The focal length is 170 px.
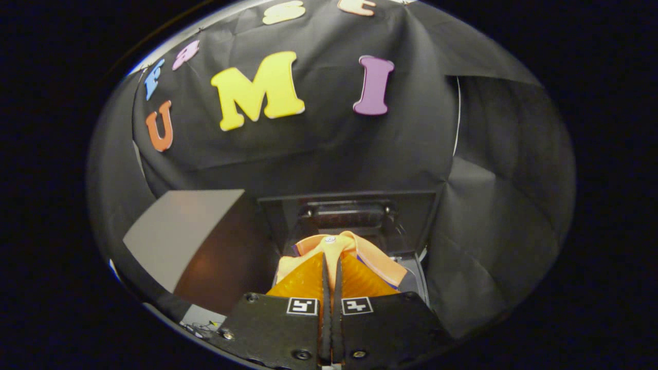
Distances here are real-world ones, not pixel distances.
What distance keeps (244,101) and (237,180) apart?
39.6cm

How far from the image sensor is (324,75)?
44.3 centimetres

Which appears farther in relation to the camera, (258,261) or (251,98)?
(251,98)

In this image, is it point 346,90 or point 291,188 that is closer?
point 346,90

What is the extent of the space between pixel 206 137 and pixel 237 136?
17.0 centimetres

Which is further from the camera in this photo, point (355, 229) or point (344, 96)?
point (344, 96)

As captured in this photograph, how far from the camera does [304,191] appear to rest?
0.72 m

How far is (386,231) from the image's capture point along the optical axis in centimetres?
32.6

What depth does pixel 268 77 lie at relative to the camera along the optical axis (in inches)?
16.45

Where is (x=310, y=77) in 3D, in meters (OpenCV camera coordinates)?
(-0.081, -0.432, 0.445)

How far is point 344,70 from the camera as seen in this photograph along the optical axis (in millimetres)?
433

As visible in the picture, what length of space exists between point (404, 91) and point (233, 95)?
645mm

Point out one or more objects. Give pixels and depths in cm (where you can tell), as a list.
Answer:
- washing machine [354,216]: 29.9 cm
- orange garment [354,246]

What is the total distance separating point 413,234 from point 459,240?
394mm

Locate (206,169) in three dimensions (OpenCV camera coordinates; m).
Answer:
(-0.605, -0.097, 0.613)

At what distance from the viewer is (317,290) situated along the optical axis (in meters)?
0.08

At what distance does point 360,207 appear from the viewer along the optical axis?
296 mm

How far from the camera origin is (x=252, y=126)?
53.1 cm
